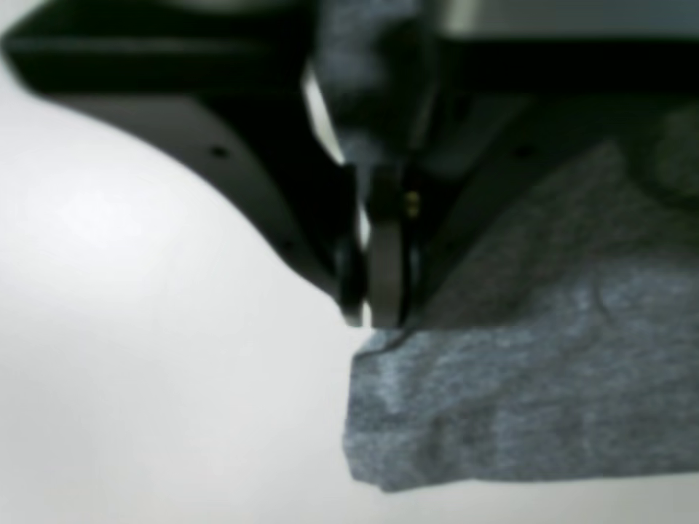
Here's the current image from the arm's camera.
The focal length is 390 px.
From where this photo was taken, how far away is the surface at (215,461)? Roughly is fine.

It's 12 centimetres away.

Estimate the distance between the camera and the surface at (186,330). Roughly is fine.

I'd say 12 centimetres.

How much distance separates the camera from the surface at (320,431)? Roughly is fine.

12 centimetres from the camera.

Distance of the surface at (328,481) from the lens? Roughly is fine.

Depth: 12 centimetres.

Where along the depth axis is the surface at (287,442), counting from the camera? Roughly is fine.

Close to 12 centimetres.

